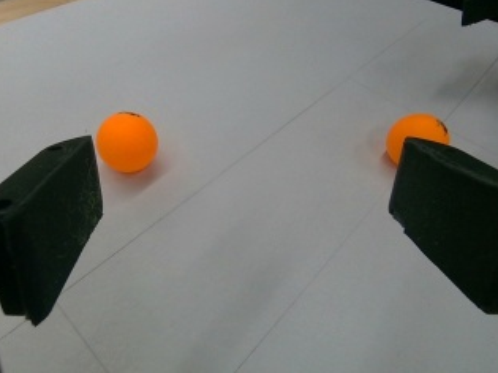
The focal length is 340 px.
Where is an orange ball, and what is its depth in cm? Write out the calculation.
Position in the image: (127, 141)
Endpoints: (127, 113), (127, 171)
Span in the image = 171 - 113 = 58 px
Real span ≈ 3.7 cm
Depth = focal length · real span / span in the image = 340 · 3.7 / 58 = 21.7 cm
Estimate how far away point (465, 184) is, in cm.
7.3
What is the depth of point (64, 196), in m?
0.08
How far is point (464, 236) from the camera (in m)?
0.07
